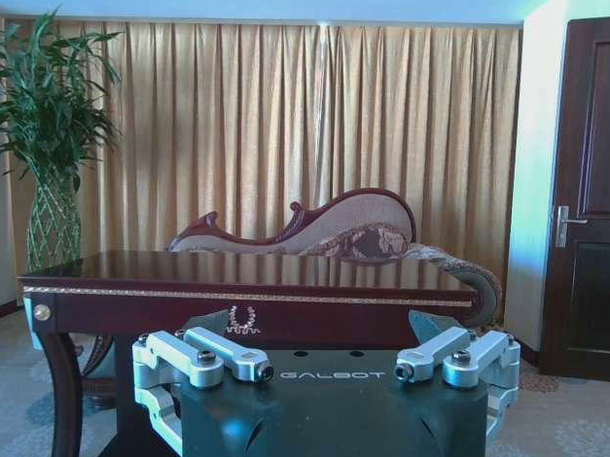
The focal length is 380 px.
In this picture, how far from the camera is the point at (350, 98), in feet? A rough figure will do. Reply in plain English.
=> From the lens, the point at (350, 98) is about 10 ft away.
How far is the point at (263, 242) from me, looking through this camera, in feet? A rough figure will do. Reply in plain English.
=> The point at (263, 242) lies at roughly 9 ft from the camera.
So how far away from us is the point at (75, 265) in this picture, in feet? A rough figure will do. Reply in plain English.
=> The point at (75, 265) has a depth from the camera of 4 ft.
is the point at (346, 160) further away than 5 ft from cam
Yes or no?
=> Yes.
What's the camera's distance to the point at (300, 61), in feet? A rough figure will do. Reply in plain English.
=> The point at (300, 61) appears at a camera distance of 10 ft.
